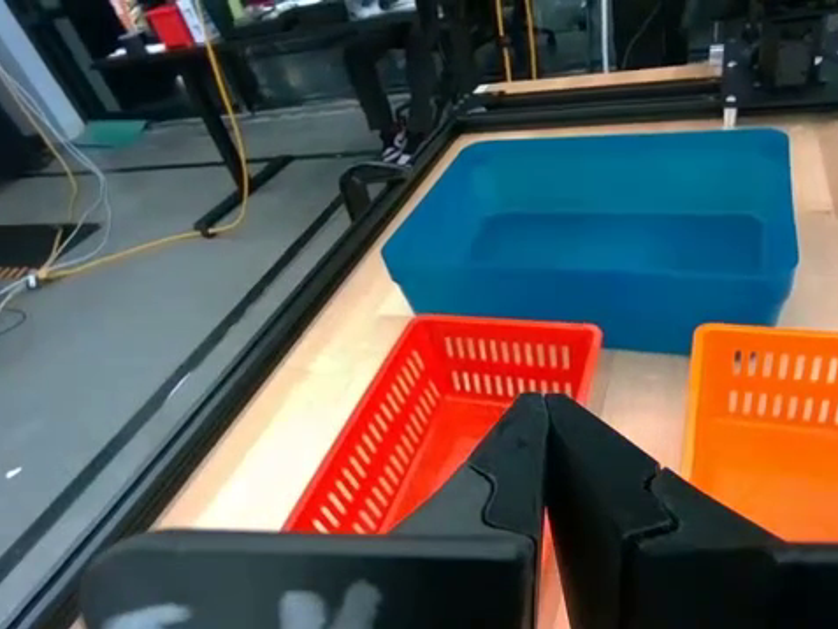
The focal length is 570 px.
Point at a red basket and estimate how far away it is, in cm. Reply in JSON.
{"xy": [461, 366], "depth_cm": 34.1}
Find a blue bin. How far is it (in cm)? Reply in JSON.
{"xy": [621, 234], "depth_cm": 46.3}
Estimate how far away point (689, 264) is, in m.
0.417
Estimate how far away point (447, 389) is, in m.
0.353
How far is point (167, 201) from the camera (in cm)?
310.8
